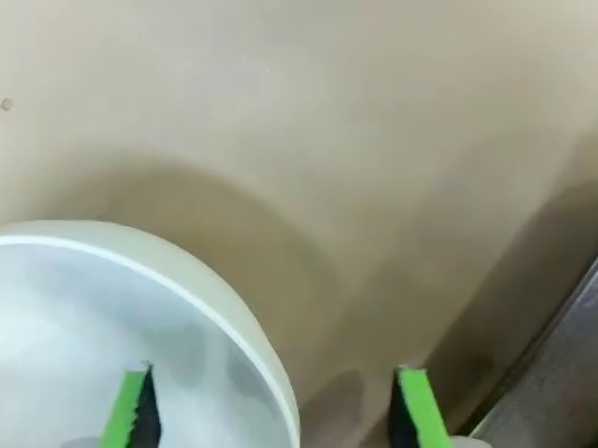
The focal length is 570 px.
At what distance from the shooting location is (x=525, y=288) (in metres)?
0.15

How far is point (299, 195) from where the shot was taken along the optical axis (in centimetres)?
14.9

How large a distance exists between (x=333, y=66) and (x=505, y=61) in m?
0.04

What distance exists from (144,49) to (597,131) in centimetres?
12.2

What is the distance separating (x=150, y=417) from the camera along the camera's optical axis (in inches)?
5.03

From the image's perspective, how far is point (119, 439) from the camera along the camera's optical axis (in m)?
0.11

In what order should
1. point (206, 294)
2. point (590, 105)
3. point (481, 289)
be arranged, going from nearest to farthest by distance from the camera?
point (206, 294) < point (590, 105) < point (481, 289)

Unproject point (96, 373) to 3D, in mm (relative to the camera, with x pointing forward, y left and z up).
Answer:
(168, 64, -48)

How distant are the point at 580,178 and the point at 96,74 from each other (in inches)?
5.27

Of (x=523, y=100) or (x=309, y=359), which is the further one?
(x=309, y=359)

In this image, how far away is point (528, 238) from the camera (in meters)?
0.15

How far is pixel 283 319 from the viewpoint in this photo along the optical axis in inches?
6.40

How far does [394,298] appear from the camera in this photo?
0.518ft

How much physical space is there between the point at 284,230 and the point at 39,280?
7.3 centimetres

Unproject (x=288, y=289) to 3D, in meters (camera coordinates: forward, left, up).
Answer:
(0.159, 0.003, -0.018)

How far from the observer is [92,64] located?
140mm

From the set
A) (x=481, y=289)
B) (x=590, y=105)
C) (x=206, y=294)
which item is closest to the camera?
(x=206, y=294)

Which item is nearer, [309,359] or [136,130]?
[136,130]

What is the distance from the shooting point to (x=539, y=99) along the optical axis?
0.14 meters

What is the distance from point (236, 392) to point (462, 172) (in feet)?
0.29

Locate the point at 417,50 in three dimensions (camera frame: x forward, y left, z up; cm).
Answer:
(13.4, -3.0, 4.3)
